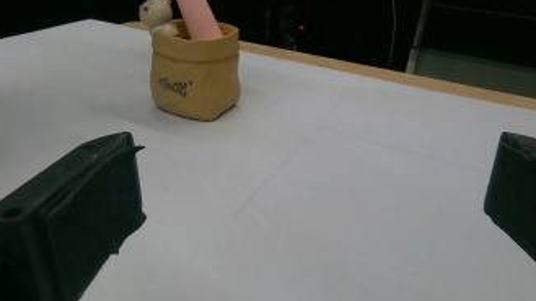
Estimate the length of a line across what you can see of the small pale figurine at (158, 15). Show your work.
True size: about 2.5 cm
Opposite edges: (141, 18), (171, 13)
Size in pixels = sqrt((171 - 141)^2 + (18 - 13)^2) = 30 px
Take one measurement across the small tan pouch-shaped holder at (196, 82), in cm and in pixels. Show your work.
True size: about 7.6 cm
Opposite edges: (152, 69), (237, 69)
Size in pixels = 237 - 152 = 85 px
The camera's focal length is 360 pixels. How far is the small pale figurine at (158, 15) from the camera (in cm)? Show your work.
Distance = focal length * true size / size in pixels = 360 * 2.5 / 30 = 30.0 cm
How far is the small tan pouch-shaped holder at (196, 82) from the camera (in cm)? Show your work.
Distance = focal length * true size / size in pixels = 360 * 7.6 / 85 = 32.2 cm
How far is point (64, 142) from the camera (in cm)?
28.9
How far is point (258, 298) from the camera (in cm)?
17.4
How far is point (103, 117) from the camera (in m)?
0.327
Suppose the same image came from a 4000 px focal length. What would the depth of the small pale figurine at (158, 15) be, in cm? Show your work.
Distance = focal length * true size / size in pixels = 4000 * 2.5 / 30 = 333.3 cm
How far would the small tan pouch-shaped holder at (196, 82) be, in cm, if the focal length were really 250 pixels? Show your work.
Distance = focal length * true size / size in pixels = 250 * 7.6 / 85 = 22.4 cm
